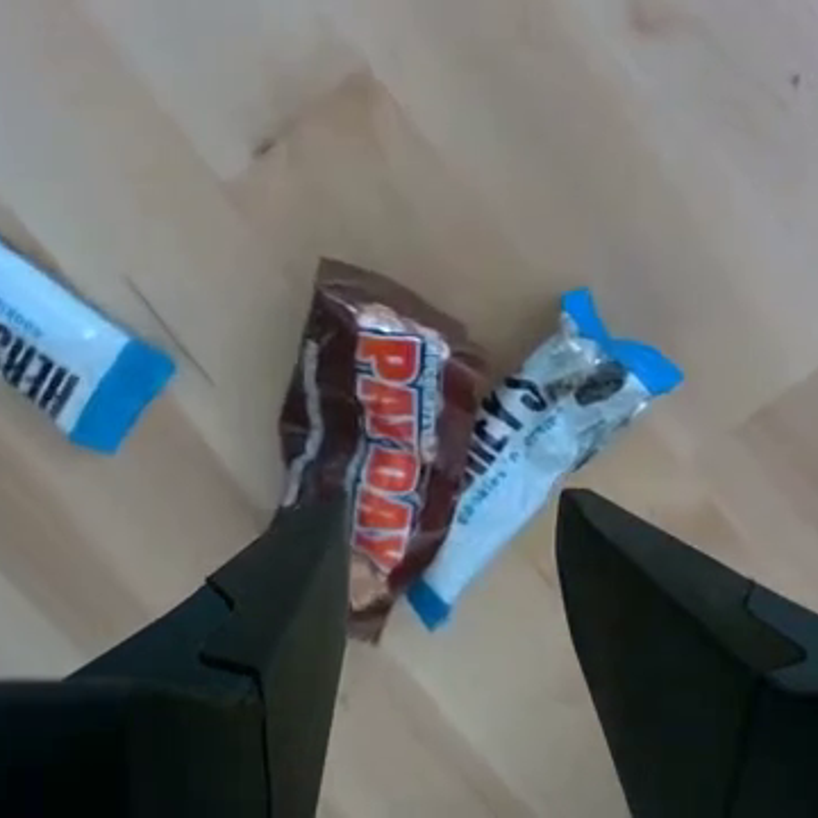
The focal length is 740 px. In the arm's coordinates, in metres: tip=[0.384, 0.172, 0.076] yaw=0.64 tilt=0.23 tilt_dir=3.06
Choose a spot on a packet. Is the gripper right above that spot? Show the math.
Packet: at (385, 394)
Spot straight below the gripper: (496, 429)
Error right in the picture ≈ -0.023 m
Error up in the picture ≈ 0.010 m
Picture right, in the arm's axes = (cos(yaw), sin(yaw)) = (cos(0.64), sin(0.64)) = (0.802, 0.597)
Picture up, in the arm's axes = (-sin(yaw), cos(yaw)) = (-0.597, 0.802)
Move = error right * picture right + error up * picture up = -0.023 * (0.802, 0.597) + 0.010 * (-0.597, 0.802) = (-0.024, -0.006) m
Goal = tip + move = (0.384, 0.172) + (-0.024, -0.006) = (0.360, 0.166) m
Distance to move = sqrt((-0.024)^2 + (-0.006)^2) = 0.025 m
Lined up (within 0.02 m)? 0.025 >= 0.02, so no
